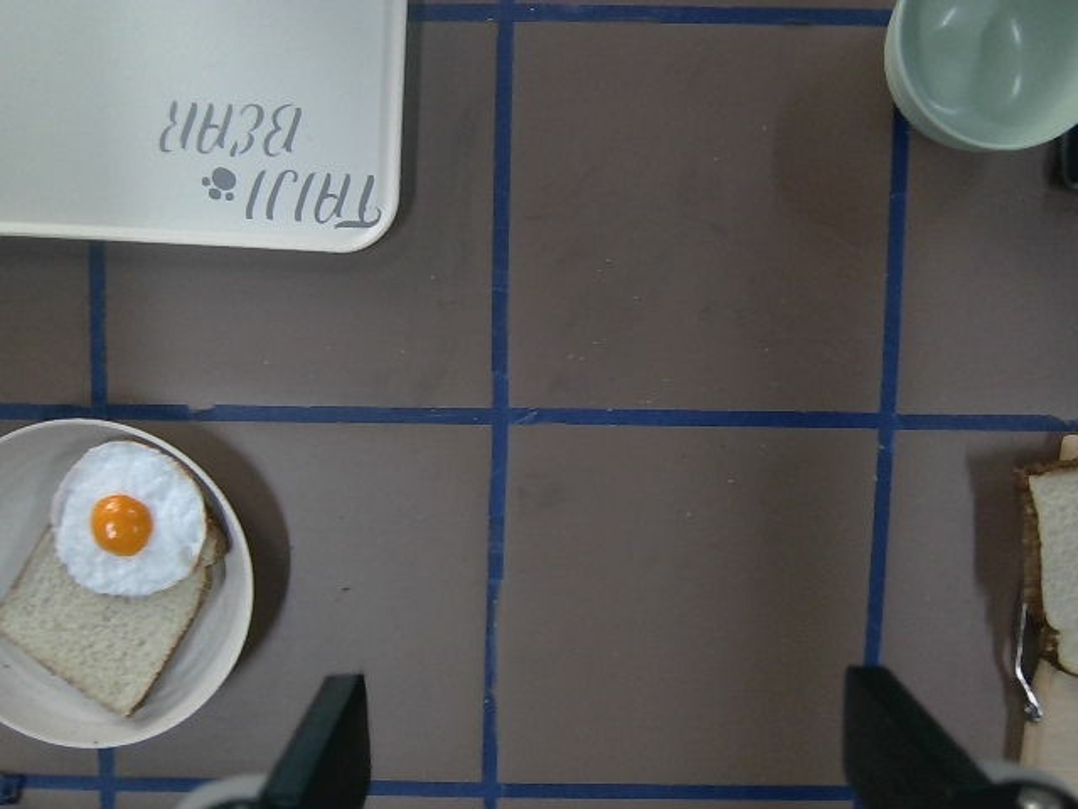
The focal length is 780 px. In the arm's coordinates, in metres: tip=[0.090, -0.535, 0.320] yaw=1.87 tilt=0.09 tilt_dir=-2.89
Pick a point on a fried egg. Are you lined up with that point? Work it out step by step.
Fried egg: pixel (128, 509)
Spot straight below the gripper: (561, 490)
Offset right in the picture ≈ -0.250 m
Offset up in the picture ≈ -0.002 m
Picture right, in the arm's axes = (cos(yaw), sin(yaw)) = (cos(1.87), sin(1.87)) = (-0.295, 0.956)
Picture up, in the arm's axes = (-sin(yaw), cos(yaw)) = (-0.956, -0.295)
Move = offset right · picture right + offset up · picture up = -0.250 · (-0.295, 0.956) + (-0.002) · (-0.956, -0.295) = (0.076, -0.238) m
New position = tip + move = (0.090, -0.535) + (0.076, -0.238) = (0.166, -0.773) m
Length of the move = √(0.076² + (-0.238)²) = 0.250 m
Lined up (within 0.02 m)? 0.250 ≥ 0.02, so no
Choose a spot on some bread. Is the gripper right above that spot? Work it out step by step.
Bread: pixel (1046, 484)
Spot straight below the gripper: (561, 490)
Offset right in the picture ≈ 0.281 m
Offset up in the picture ≈ 0.001 m
Picture right, in the arm's axes = (cos(yaw), sin(yaw)) = (cos(1.87), sin(1.87)) = (-0.295, 0.956)
Picture up, in the arm's axes = (-sin(yaw), cos(yaw)) = (-0.956, -0.295)
Move = offset right · picture right + offset up · picture up = 0.281 · (-0.295, 0.956) + 0.001 · (-0.956, -0.295) = (-0.084, 0.268) m
New position = tip + move = (0.090, -0.535) + (-0.084, 0.268) = (0.006, -0.267) m
Length of the move = √((-0.084)² + 0.268²) = 0.281 m
Lined up (within 0.02 m)? 0.281 ≥ 0.02, so no
